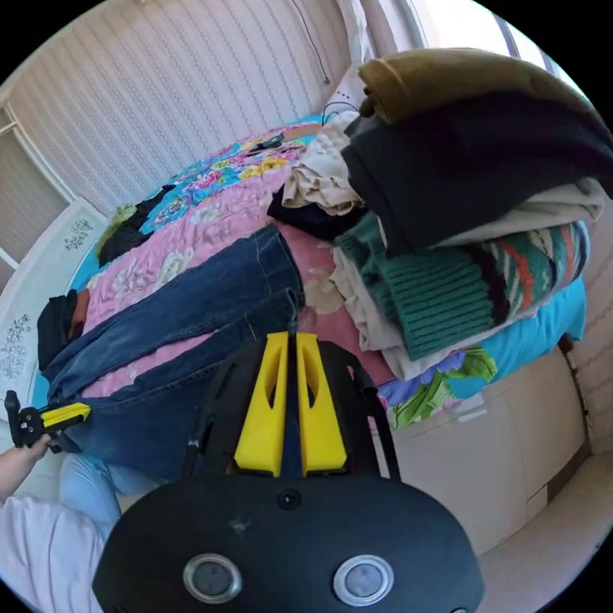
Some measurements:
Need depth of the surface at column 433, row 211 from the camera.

It's 14.6 centimeters away.

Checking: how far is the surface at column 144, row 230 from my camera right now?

Roughly 97.4 centimeters from the viewpoint.

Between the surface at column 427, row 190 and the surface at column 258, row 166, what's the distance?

About 105.7 centimeters apart.

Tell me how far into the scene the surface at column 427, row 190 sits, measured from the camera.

The depth is 13.4 centimeters.

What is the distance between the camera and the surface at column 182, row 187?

118.7 centimeters, roughly.

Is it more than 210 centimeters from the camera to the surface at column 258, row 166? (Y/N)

N

